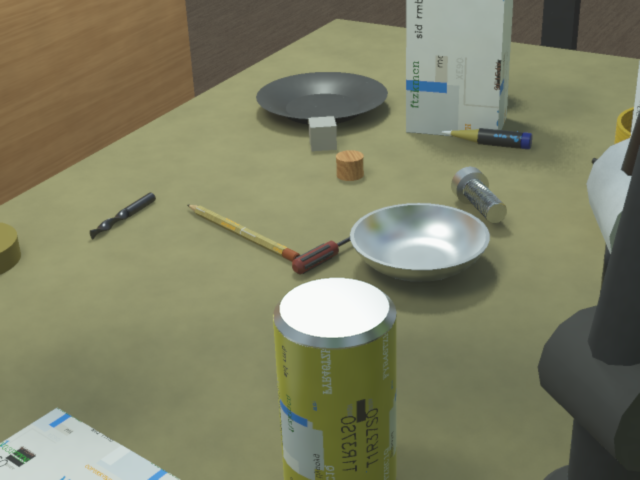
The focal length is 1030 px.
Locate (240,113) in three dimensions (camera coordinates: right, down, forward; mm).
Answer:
(-87, -139, 1127)

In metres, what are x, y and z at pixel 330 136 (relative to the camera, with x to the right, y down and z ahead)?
(0.010, -0.103, 1.024)

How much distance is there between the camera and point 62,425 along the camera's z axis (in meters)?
0.629

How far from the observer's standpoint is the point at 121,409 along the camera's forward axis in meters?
0.675

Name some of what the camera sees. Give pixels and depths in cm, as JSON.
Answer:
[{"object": "can", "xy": [337, 381], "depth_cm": 53.2}, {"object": "bolt", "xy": [478, 194], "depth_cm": 88.3}]

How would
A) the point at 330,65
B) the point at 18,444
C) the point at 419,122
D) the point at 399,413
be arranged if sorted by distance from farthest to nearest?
the point at 330,65 → the point at 419,122 → the point at 399,413 → the point at 18,444

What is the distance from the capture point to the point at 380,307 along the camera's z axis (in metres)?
0.546

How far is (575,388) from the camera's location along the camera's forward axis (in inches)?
19.21

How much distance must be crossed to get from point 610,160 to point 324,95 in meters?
0.563

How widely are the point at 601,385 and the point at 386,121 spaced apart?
2.132 ft

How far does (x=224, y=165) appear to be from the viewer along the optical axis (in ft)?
3.306

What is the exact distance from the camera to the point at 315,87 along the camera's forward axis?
1.165 meters

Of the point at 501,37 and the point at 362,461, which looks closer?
the point at 362,461

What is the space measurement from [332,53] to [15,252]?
0.576 meters

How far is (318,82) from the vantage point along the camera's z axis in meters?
1.169

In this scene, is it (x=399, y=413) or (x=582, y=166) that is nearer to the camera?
(x=399, y=413)

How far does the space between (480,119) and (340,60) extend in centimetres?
29.2

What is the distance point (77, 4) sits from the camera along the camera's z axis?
1.360 metres
